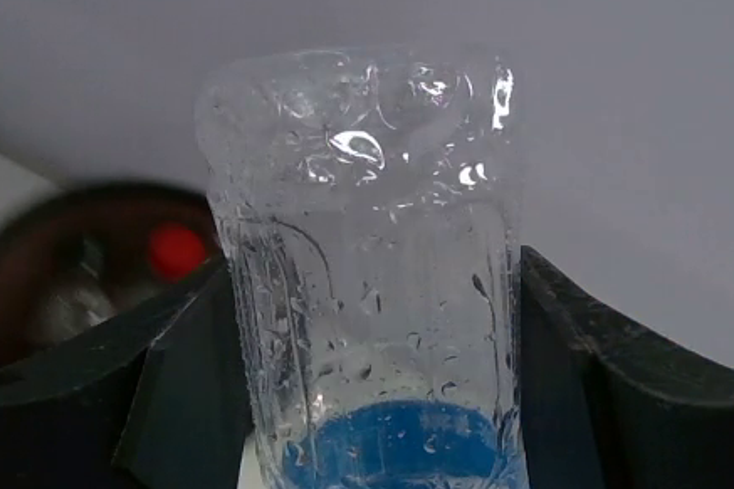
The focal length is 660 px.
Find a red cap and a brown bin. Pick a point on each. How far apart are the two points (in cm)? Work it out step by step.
Red cap: at (175, 251), depth ≈ 43.6 cm
Brown bin: at (37, 311), depth ≈ 39.4 cm
Difference in the image plane ≈ 7.6 cm
Depth difference = 43.6 - 39.4 = 4.2 cm
Total distance = sqrt(difference in the image plane^2 + depth difference^2) = sqrt(7.6^2 + 4.2^2) = 8.7 cm
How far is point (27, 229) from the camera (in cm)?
39.8
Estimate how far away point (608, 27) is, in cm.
44.4
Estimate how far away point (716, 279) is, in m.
0.553
